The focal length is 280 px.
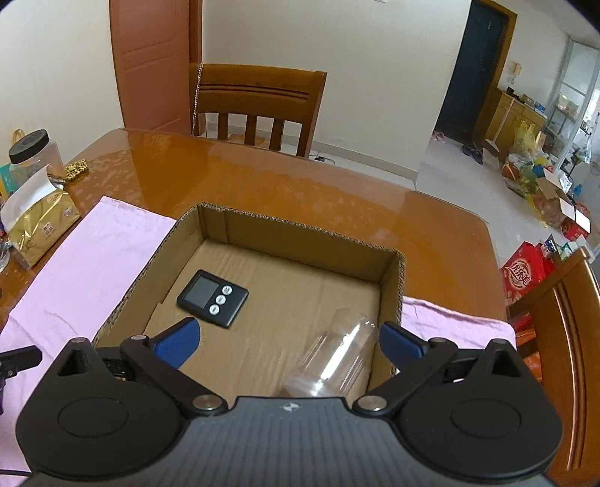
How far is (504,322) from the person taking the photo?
12.84 inches

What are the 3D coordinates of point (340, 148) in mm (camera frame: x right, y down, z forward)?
(382, -832, 1983)

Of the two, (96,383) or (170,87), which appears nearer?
(96,383)

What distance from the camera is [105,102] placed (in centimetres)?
105.6

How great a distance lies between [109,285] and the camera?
312mm

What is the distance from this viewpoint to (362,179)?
1.682ft

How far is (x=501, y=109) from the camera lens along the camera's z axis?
7.344 ft

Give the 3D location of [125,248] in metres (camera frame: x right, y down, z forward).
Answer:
(-0.237, -0.014, 0.353)

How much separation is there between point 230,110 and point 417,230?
1.977 feet

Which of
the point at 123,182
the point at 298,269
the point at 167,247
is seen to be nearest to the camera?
the point at 167,247

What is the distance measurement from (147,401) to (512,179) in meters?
3.56

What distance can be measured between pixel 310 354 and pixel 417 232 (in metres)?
0.29

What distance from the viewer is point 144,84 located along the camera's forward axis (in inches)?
51.70

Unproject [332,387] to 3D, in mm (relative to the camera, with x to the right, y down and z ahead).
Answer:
(38, 119, 233)

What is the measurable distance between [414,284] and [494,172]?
3097mm

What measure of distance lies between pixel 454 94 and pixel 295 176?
140.68 inches

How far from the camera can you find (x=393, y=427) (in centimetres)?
4.8

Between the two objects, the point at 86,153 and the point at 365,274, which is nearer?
the point at 365,274

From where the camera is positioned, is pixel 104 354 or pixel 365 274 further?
pixel 365 274

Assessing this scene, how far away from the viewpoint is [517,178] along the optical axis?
231.0 centimetres

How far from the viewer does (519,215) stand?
193.3 centimetres

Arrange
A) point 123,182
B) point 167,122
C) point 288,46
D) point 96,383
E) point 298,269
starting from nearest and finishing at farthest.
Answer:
point 96,383, point 298,269, point 123,182, point 288,46, point 167,122

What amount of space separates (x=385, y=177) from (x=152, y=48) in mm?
1854
